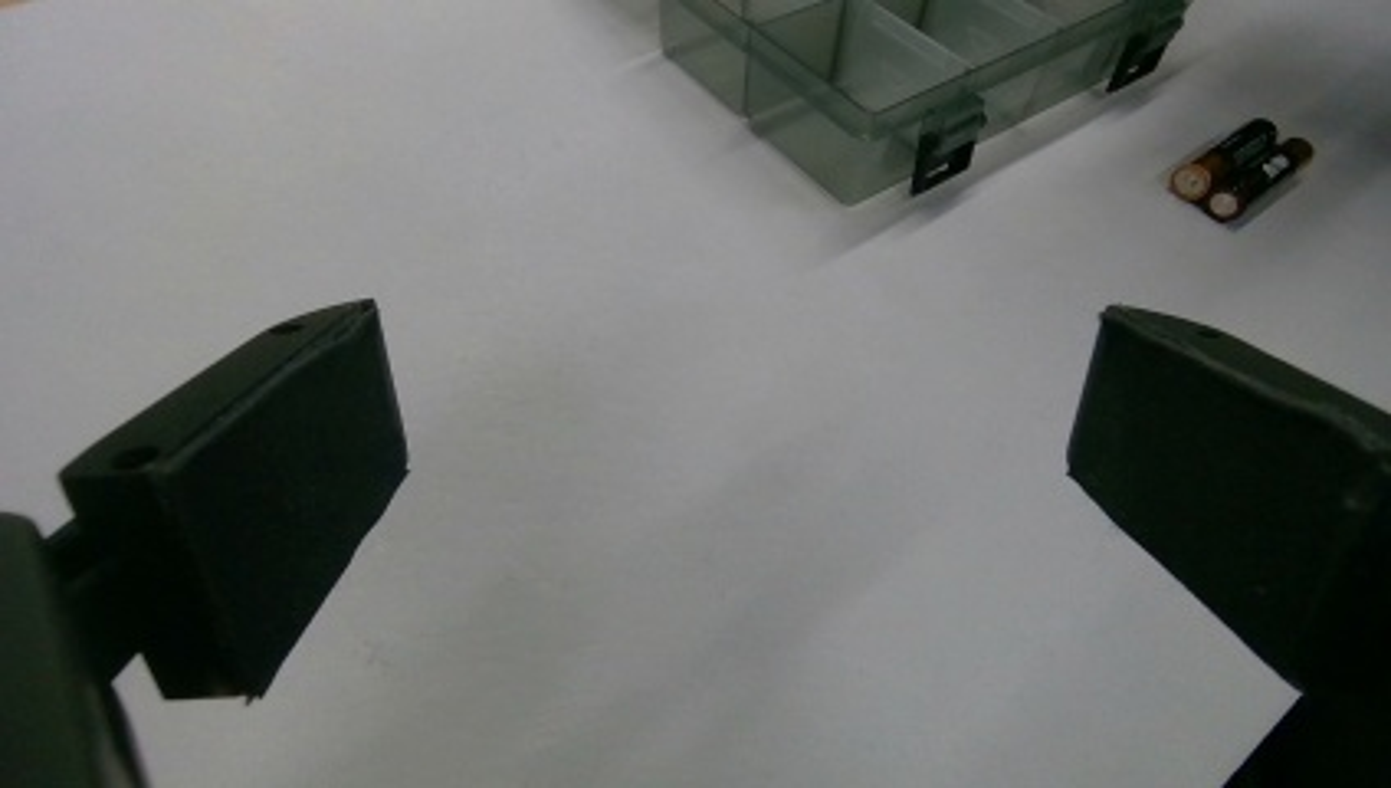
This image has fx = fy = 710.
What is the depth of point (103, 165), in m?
0.264
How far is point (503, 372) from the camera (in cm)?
21.8
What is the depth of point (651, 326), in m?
0.230
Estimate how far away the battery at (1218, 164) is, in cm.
28.2
